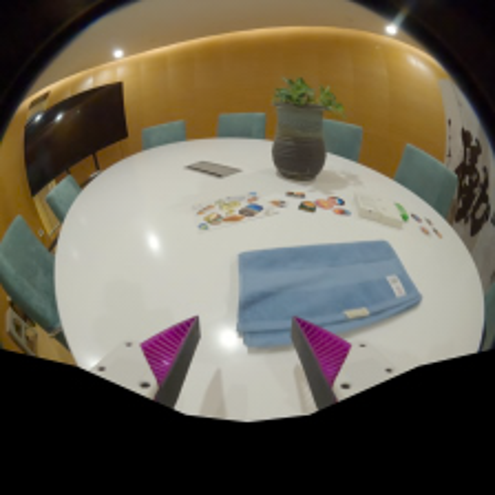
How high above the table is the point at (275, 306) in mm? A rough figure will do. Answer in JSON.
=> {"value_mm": 19}
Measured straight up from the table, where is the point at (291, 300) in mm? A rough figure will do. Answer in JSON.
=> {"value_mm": 19}
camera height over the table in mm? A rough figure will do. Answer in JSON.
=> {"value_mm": 261}
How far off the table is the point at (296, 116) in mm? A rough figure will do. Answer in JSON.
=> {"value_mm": 238}
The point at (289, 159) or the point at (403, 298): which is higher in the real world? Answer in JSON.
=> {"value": "point at (289, 159)"}
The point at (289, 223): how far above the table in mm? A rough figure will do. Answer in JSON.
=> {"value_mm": 0}
